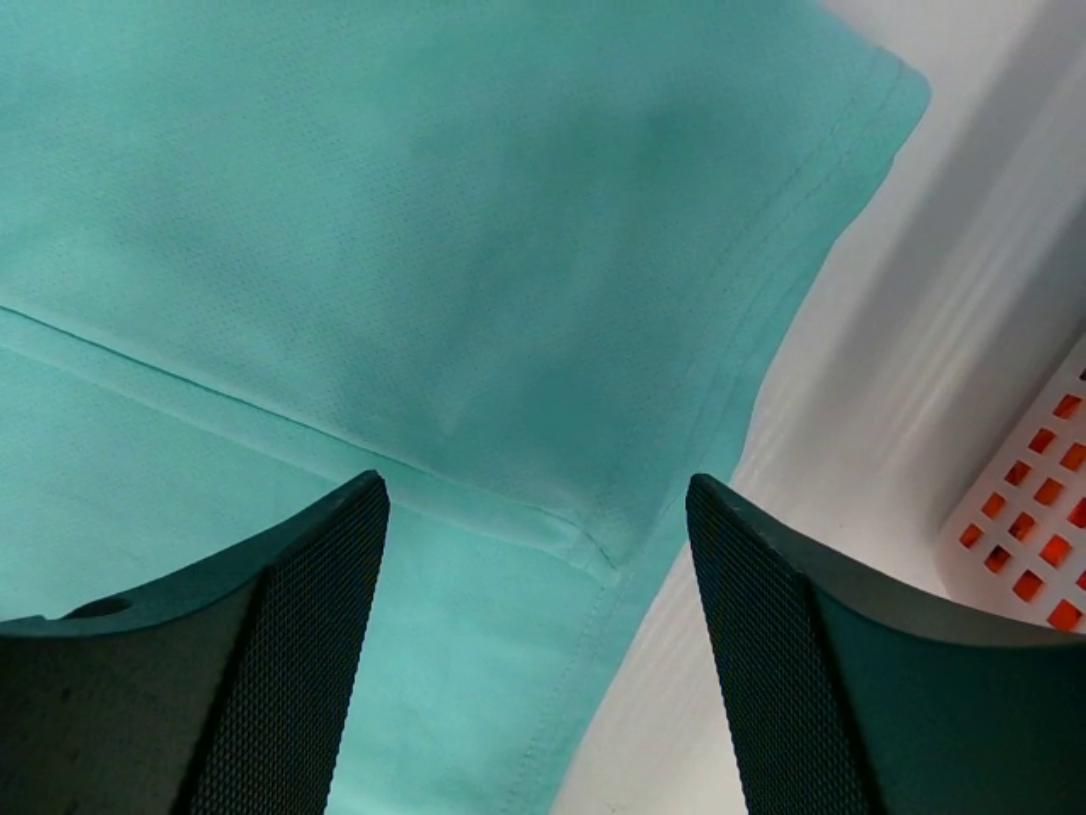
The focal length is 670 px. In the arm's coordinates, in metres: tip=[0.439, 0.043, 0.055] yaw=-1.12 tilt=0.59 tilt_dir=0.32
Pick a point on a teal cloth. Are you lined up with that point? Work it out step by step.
Teal cloth: at (487, 253)
Going straight down, the gripper lands at: (525, 441)
Gap right in the image: about -0.010 m
Gap up in the image: about 0.049 m
Image right, in the arm's axes = (cos(yaw), sin(yaw)) = (cos(-1.12), sin(-1.12)) = (0.436, -0.900)
Image up, in the arm's axes = (-sin(yaw), cos(yaw)) = (0.900, 0.436)
Move = gap right * image right + gap up * image up = -0.010 * (0.436, -0.900) + 0.049 * (0.900, 0.436) = (0.040, 0.030) m
New position = tip + move = (0.439, 0.043) + (0.040, 0.030) = (0.479, 0.073) m
Length of the move = sqrt(0.040^2 + 0.030^2) = 0.050 m
Lined up (within 0.02 m)? 0.050 >= 0.02, so no
